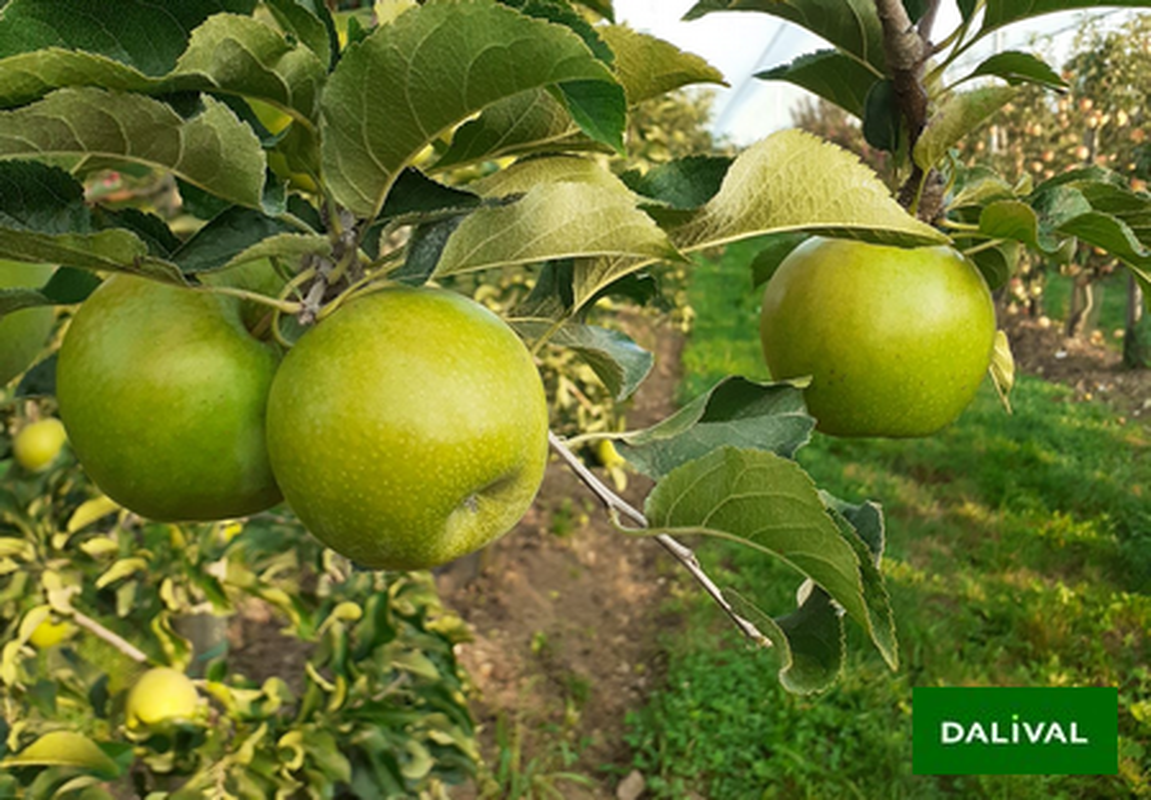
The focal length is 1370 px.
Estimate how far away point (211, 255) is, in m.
0.392
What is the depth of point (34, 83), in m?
0.359
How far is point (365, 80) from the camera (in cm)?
36.7
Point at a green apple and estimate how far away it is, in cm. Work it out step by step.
Pixel: (408, 429)
Edges: (290, 503), (526, 352)
Span in pixels = √((526 - 290)² + (503 - 352)²) = 280 px
True span ≈ 7.9 cm
Distance = focal length · true span / span in pixels = 1370 · 7.9 / 280 = 38.7 cm
